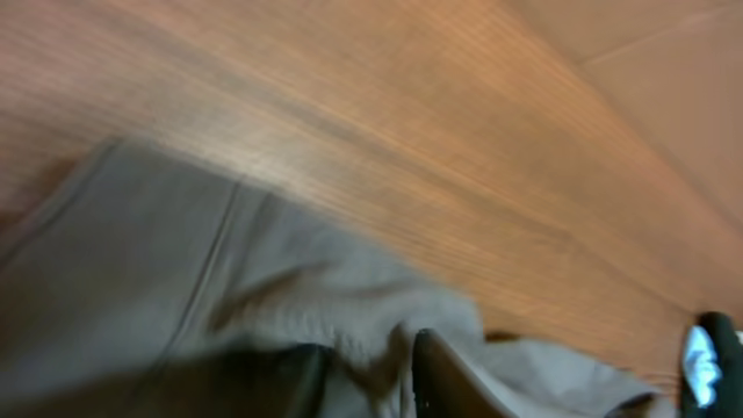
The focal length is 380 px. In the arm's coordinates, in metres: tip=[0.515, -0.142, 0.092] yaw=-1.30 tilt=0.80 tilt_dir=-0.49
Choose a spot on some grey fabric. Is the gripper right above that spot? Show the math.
Grey fabric: at (168, 267)
Going straight down, the gripper lands at: (252, 299)
Offset right in the picture ≈ -0.034 m
Offset up in the picture ≈ 0.015 m
Picture right, in the arm's axes = (cos(yaw), sin(yaw)) = (cos(-1.30), sin(-1.30)) = (0.267, -0.964)
Picture up, in the arm's axes = (-sin(yaw), cos(yaw)) = (0.964, 0.267)
Move = offset right * picture right + offset up * picture up = -0.034 * (0.267, -0.964) + 0.015 * (0.964, 0.267) = (0.005, 0.037) m
Target = tip + move = (0.515, -0.142) + (0.005, 0.037) = (0.520, -0.105) m
Length of the move = sqrt(0.005^2 + 0.037^2) = 0.037 m
Lined up (within 0.02 m)? 0.037 >= 0.02, so no
